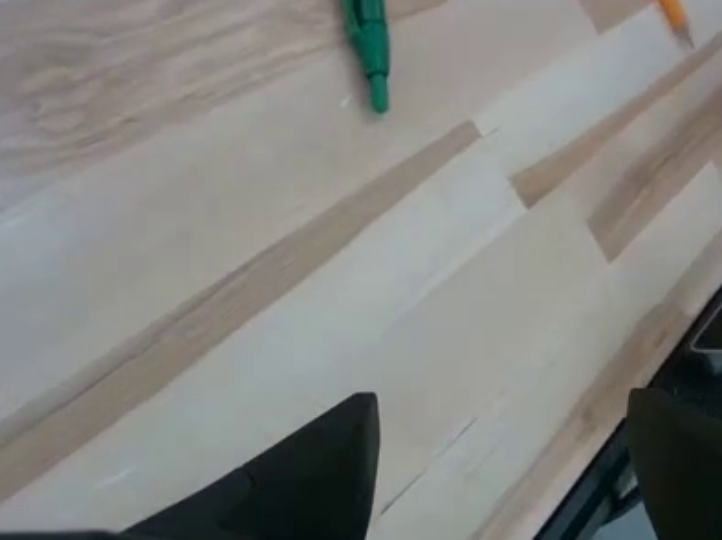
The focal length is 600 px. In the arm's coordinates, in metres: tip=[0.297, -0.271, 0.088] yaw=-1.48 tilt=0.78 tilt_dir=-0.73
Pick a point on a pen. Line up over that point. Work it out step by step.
Pen: at (363, 32)
Where the gripper would land: (303, 413)
Error right in the image: about 0.015 m
Error up in the image: about 0.134 m
Image right, in the arm's axes = (cos(yaw), sin(yaw)) = (cos(-1.48), sin(-1.48)) = (0.091, -0.996)
Image up, in the arm's axes = (-sin(yaw), cos(yaw)) = (0.996, 0.091)
Move = error right * image right + error up * image up = 0.015 * (0.091, -0.996) + 0.134 * (0.996, 0.091) = (0.135, -0.003) m
Goal = tip + move = (0.297, -0.271) + (0.135, -0.003) = (0.432, -0.274) m
Distance to move = sqrt(0.135^2 + (-0.003)^2) = 0.135 m
Lined up to begin with (within 0.02 m)? 0.135 >= 0.02, so no
